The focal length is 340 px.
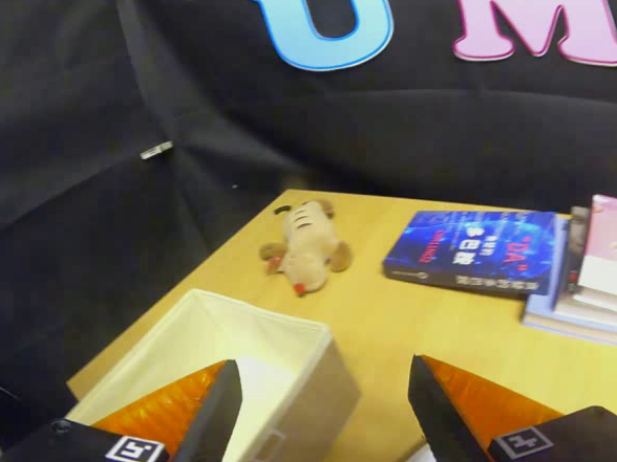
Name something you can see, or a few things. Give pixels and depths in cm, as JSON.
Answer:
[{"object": "plush toy", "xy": [307, 246], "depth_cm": 61.7}, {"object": "storage box", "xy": [274, 382], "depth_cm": 42.7}]

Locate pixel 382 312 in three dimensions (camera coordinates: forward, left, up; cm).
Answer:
(50.6, -11.2, -14.4)

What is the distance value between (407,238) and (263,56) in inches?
25.31

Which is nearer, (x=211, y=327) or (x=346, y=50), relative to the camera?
(x=211, y=327)

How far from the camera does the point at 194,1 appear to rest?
29.32 inches

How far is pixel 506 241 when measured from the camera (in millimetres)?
473

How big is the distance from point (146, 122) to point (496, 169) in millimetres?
1054

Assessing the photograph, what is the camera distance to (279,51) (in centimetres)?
75.4

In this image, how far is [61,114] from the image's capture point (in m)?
0.785

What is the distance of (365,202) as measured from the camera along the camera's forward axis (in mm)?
840

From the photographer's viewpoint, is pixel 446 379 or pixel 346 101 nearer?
pixel 446 379

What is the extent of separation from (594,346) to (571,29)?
2.049ft

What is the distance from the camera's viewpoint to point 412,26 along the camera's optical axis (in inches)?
22.07

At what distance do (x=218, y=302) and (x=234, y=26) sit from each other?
824 mm

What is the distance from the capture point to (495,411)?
0.276 ft

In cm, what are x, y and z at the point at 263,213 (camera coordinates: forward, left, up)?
(94.6, 12.4, 5.6)

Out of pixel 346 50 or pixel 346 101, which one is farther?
pixel 346 101

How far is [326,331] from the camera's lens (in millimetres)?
284
